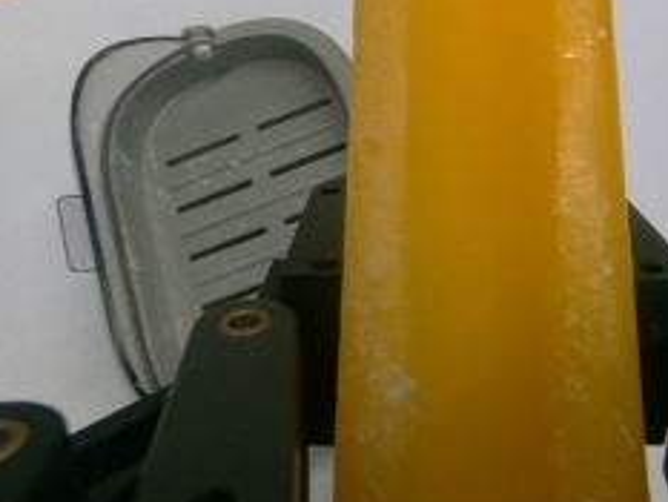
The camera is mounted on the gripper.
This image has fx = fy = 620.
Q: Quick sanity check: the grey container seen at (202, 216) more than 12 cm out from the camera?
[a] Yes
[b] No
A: [a]
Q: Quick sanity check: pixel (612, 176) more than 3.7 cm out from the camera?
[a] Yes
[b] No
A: [a]
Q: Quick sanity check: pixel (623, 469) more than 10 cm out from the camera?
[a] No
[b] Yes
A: [a]
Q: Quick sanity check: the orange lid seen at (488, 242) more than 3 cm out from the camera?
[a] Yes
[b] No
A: [a]
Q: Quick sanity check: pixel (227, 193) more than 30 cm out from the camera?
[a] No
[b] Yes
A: [a]
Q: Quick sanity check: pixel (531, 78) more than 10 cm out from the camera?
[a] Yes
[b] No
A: [b]
